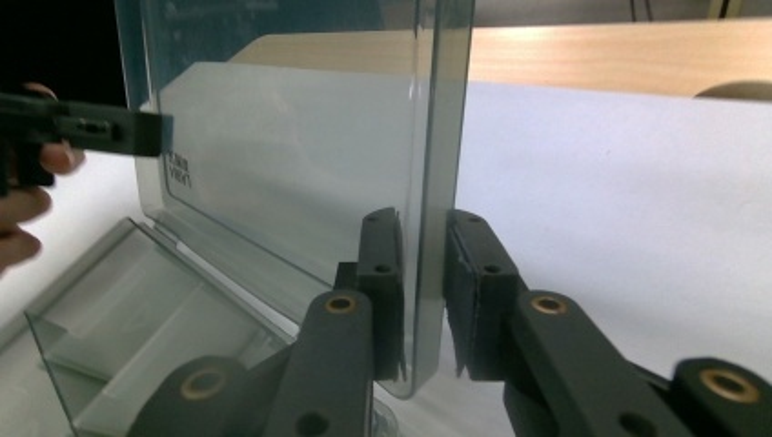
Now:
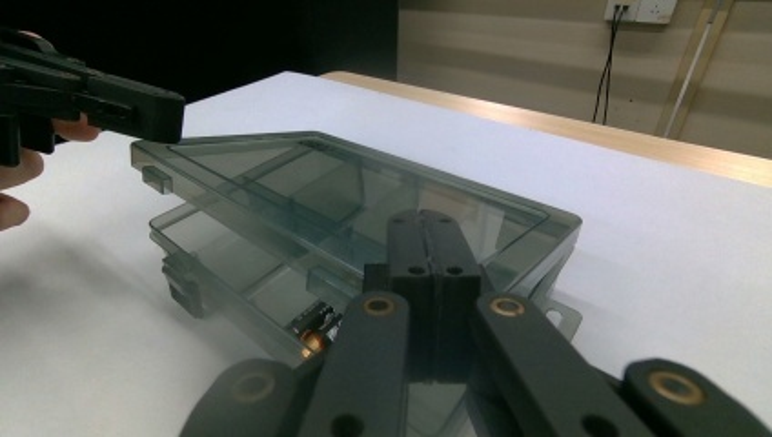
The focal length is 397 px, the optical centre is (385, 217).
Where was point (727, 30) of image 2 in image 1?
out of view
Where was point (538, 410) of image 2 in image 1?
on the gripper
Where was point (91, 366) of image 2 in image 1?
out of view
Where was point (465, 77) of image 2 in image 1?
out of view
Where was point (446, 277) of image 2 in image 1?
on the gripper
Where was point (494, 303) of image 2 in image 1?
on the gripper
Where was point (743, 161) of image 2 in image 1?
out of view
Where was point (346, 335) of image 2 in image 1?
on the gripper
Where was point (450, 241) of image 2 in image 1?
on the gripper
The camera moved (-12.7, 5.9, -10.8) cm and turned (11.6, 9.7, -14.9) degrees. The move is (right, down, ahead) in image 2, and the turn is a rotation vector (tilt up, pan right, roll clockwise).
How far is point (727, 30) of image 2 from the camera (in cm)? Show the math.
In image 1: out of view, so can't triangulate
Depth by eye ≈ 106.5 cm
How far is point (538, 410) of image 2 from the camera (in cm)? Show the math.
In image 1: it moves with the camera, so can't triangulate
Depth by eye ≈ 4.8 cm
